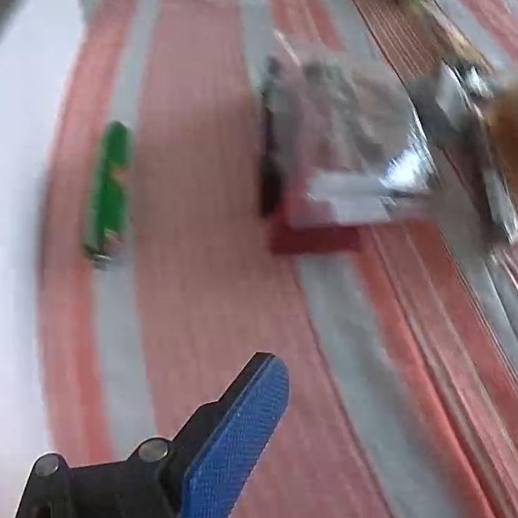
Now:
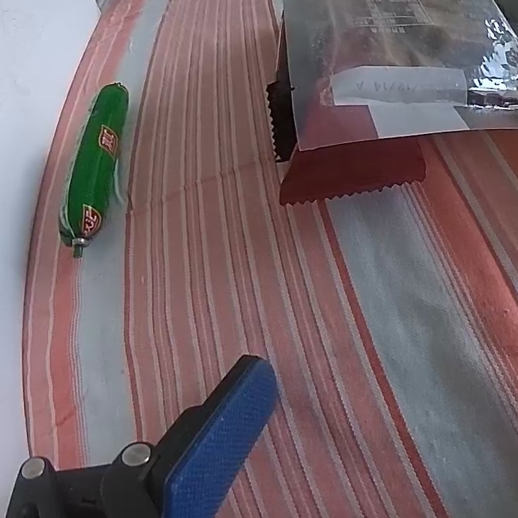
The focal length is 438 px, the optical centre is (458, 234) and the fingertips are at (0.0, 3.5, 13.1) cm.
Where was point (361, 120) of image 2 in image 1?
[325, 210]
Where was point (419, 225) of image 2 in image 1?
[351, 273]
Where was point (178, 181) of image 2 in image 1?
[178, 218]
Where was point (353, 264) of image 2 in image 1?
[310, 296]
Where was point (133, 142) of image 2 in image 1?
[135, 176]
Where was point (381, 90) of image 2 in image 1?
[338, 188]
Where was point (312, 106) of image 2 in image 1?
[294, 195]
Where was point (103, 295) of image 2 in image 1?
[120, 302]
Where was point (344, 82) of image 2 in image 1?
[315, 180]
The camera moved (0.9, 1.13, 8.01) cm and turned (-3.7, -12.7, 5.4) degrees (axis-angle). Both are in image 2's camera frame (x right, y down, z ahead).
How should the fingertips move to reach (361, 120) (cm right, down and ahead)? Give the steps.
Same point in image 1: (325, 210)
Lens distortion: small
Without the rotation = (325, 210) rotated by (3.7, 12.7, -5.4) degrees = (423, 191)
Parallax in y = 191 - 120 = 71 px
Pixels from centre = 191 - 234 = -43 px
Depth = (focal length × move down - pixels from centre × move ahead) / parallax = (438 × 1.13 - (-43) × 8.01) / 71 = (494.94 - (-344.43)) / 71 = 839.37 / 71 = 11.8 cm
Right of the camera ≈ -2.7 cm
Down from the camera ≈ -3.2 cm
From the fingertips = (right, down, depth) - fingertips = (-2.7, -3.2, 11.8) - (0.0, 3.5, 13.1) = (-2.7, -6.7, -1.3) cm
Would closing now pinch that exact spot? no
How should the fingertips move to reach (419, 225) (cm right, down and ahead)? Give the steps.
Same point in image 1: (351, 273)
Lens distortion: too large to triangulate
Estimated depth ≈ 13.8 cm
Right of the camera = (x - centre x) × depth / focal length = (419 - 458) × 13.8 / 438 = -1.2 cm
Down from the camera = (y - centre y) × depth / focal length = (225 - 234) × 13.8 / 438 = -0.3 cm
From the fingertips = (right, down, depth) - fingertips = (-1.2, -0.3, 13.8) - (0.0, 3.5, 13.1) = (-1.2, -3.8, 0.7) cm
Would closing now pinch that exact spot? no
